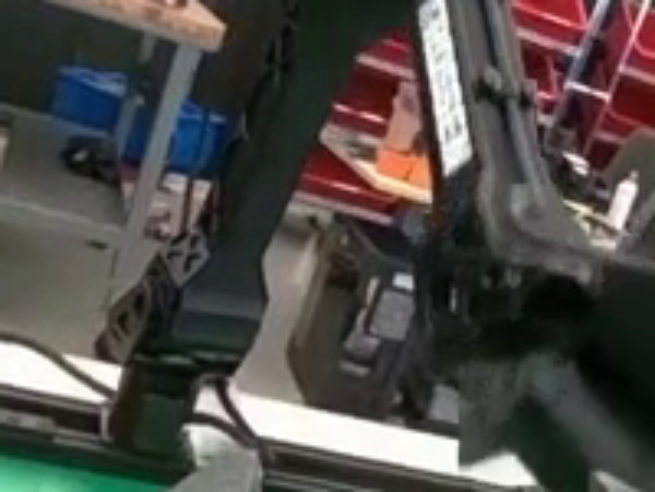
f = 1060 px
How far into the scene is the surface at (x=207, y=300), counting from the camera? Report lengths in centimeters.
It's 66.2 cm away.
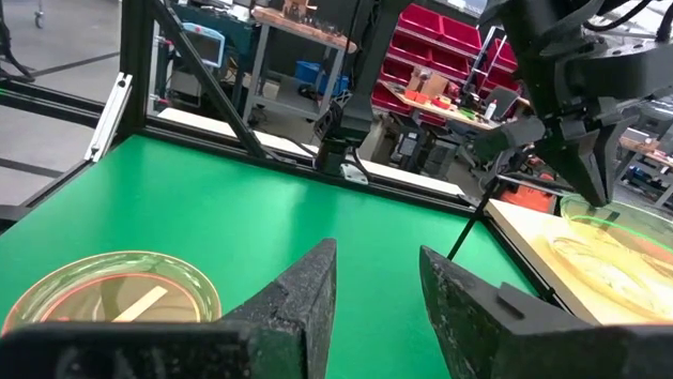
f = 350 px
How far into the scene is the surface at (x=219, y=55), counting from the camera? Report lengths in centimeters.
It's 224.3 cm away.
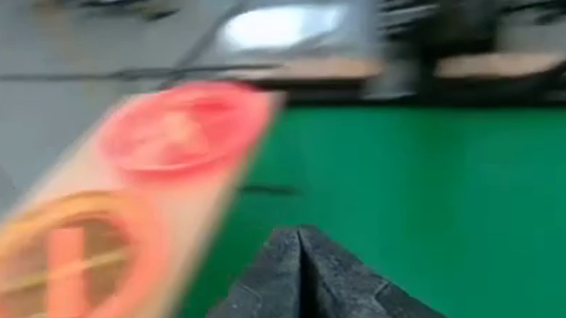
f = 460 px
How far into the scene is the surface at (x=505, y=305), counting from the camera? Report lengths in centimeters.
It's 43.6 cm away.
